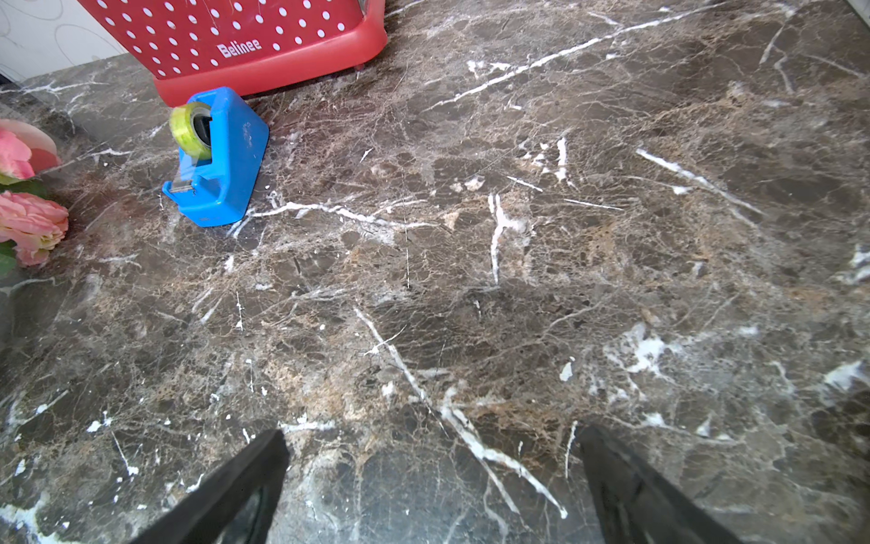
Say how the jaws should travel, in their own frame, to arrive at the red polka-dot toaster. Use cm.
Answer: 18.7 left, 14.5 up, 29.3 forward
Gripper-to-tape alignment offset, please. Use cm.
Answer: 19.4 left, 5.2 up
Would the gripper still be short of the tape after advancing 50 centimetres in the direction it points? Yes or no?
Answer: No
